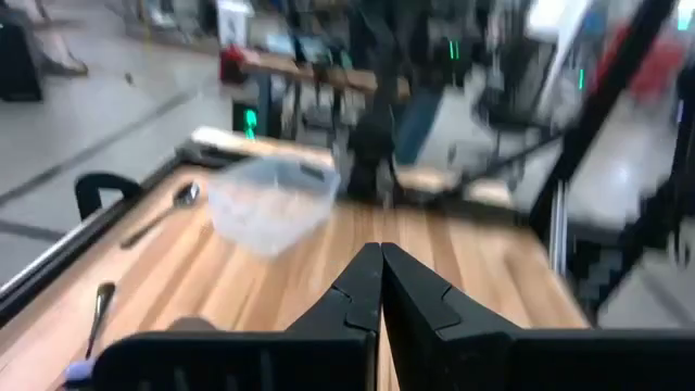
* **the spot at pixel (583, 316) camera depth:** 53.4cm
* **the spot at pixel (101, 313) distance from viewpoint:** 40.0cm
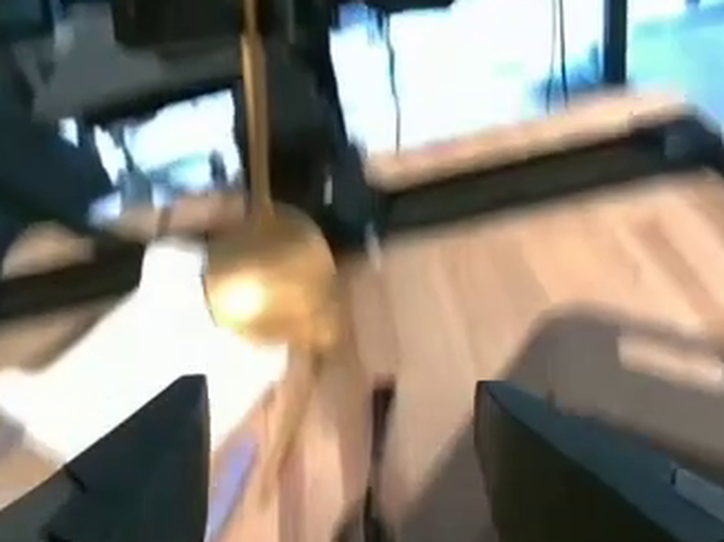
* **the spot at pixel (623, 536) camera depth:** 7.1cm
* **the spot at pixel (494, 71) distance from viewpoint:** 296.0cm
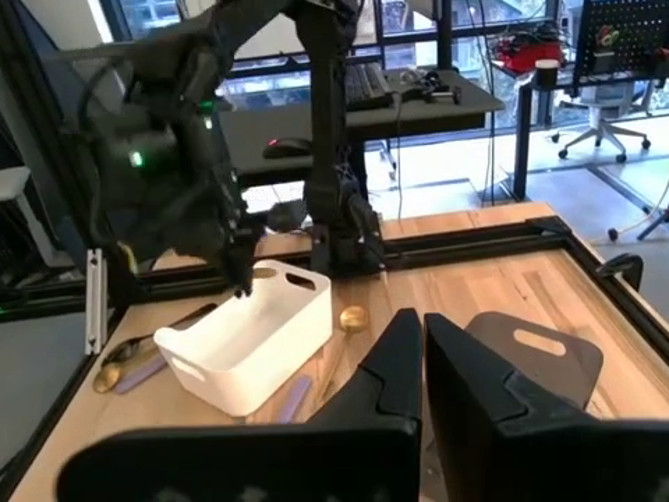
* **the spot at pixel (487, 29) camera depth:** 310.5cm
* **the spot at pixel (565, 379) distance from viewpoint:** 47.0cm
